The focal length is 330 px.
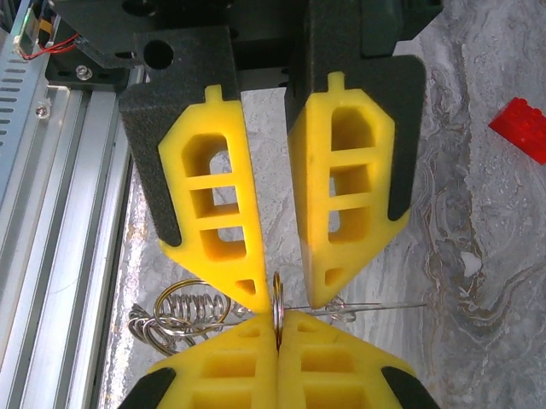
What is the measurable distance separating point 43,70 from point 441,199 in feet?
1.27

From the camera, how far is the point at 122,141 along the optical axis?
0.29 meters

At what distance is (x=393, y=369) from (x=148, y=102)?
73 mm

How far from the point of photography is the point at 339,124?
8.3 centimetres

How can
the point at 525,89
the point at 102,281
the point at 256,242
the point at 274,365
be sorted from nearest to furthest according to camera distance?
the point at 274,365, the point at 256,242, the point at 102,281, the point at 525,89

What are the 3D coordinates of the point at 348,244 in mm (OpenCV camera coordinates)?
(20, 11, 89)

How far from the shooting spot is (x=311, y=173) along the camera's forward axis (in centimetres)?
8.0

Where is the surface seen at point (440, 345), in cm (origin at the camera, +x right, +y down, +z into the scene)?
(13.1, 11.0, 25.9)

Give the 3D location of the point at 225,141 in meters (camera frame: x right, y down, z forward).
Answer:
(-0.011, -0.015, 0.079)

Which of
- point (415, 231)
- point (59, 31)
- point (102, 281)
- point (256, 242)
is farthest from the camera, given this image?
point (59, 31)

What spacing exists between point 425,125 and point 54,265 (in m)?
0.35

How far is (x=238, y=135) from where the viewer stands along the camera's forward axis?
75mm

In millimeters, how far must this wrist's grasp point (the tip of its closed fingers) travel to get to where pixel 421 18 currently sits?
98

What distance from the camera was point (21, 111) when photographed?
0.29m

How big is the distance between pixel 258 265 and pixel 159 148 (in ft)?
0.12

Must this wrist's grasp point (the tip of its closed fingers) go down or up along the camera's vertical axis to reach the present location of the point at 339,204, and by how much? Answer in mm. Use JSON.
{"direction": "up", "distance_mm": 35}

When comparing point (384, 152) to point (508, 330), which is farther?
point (508, 330)

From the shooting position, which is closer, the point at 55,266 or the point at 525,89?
the point at 55,266

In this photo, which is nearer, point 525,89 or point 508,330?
point 508,330

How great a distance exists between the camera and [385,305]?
265 mm

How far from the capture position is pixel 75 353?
0.23 m

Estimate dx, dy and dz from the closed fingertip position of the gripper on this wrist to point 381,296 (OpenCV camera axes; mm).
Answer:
(86, 39, 174)

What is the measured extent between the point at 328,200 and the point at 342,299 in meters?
0.20

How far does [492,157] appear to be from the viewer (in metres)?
0.32

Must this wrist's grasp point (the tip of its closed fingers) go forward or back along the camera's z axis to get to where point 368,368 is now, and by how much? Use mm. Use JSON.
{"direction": "back", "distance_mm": 31}

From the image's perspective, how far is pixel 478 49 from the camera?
0.37 meters
